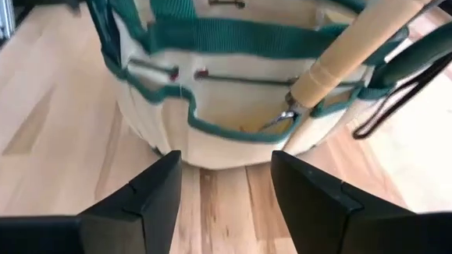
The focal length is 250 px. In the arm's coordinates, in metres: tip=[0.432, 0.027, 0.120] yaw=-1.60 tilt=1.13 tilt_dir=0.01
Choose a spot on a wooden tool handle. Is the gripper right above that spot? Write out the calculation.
Wooden tool handle: at (358, 46)
Going straight down, the gripper lands at: (235, 248)
Error right in the image ~ 0.061 m
Error up in the image ~ 0.038 m
Image right, in the arm's axes = (cos(yaw), sin(yaw)) = (cos(-1.60), sin(-1.60)) = (-0.029, -1.000)
Image up, in the arm's axes = (-sin(yaw), cos(yaw)) = (1.000, -0.029)
Move = error right * image right + error up * image up = 0.061 * (-0.029, -1.000) + 0.038 * (1.000, -0.029) = (0.036, -0.062) m
Goal = tip + move = (0.432, 0.027) + (0.036, -0.062) = (0.468, -0.035) m
Distance to move = sqrt(0.036**2 + (-0.062)**2) = 0.072 m
Lined up (within 0.02 m)? 0.072 >= 0.02, so no
